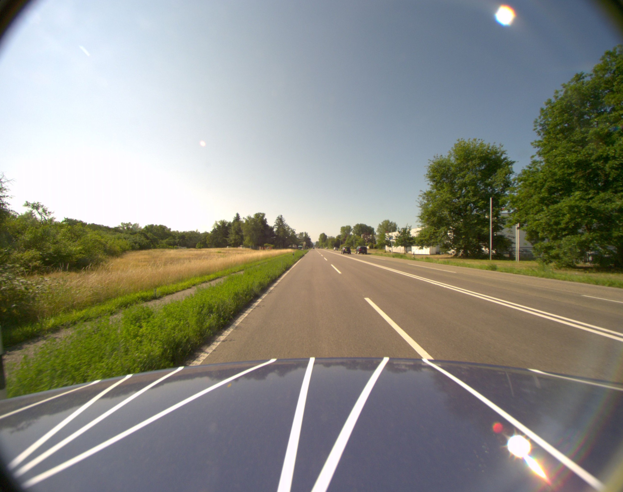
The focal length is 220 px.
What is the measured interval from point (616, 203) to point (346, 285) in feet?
57.6

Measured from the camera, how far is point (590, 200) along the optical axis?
14.2 metres

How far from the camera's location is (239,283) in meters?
7.49

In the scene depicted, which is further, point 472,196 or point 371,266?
point 472,196

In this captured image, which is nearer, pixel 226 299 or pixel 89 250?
pixel 226 299

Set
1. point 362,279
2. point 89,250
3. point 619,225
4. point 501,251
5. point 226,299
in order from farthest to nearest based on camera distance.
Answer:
point 501,251 → point 89,250 → point 619,225 → point 362,279 → point 226,299

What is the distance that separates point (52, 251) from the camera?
16.8 meters

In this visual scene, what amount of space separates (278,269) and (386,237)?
5525 centimetres

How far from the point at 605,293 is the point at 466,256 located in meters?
23.7

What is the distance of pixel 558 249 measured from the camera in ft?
53.3

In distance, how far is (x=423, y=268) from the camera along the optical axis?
15.2 metres

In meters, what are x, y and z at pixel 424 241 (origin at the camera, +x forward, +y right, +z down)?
(30.40, 15.59, -0.97)

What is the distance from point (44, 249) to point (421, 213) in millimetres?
39323

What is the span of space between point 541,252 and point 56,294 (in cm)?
2683

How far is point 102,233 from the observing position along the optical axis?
3907 cm

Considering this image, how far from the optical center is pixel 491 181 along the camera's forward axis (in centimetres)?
2553

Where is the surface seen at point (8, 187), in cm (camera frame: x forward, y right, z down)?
(1355, -1884, -379)

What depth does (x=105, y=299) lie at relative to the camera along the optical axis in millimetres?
6651

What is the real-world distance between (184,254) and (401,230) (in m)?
48.4

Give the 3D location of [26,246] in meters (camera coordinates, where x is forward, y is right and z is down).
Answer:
(17.69, -23.15, -0.15)

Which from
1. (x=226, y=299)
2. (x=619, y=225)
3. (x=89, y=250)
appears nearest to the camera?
(x=226, y=299)

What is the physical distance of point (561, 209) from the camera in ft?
44.7
